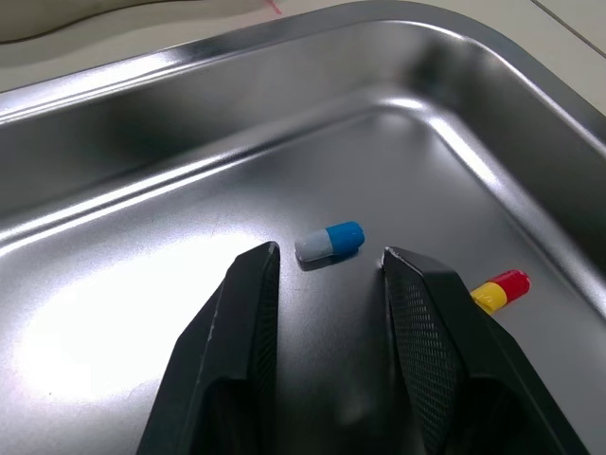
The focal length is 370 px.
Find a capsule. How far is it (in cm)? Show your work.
Location: (342, 239)
Edges: (296, 251), (364, 234)
Span in pixels = √((364 − 296)² + (251 − 234)²) = 70 px
True span ≈ 2.0 cm
Depth = focal length × true span / span in pixels = 370 × 2.0 / 70 = 10.6 cm
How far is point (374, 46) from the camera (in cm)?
12.1
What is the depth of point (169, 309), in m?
0.10
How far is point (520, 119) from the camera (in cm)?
11.8
